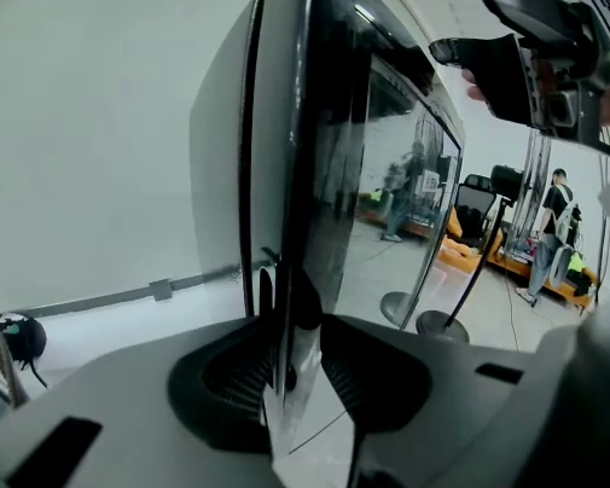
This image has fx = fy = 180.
From the camera's viewpoint, the farther of the surface at (138, 139) and the surface at (178, 236) is the surface at (178, 236).
Between the surface at (179, 104) and the surface at (430, 313), the nearer to the camera turns out to be the surface at (179, 104).
The z-distance from the camera to the surface at (145, 105) is 13.0 inches.
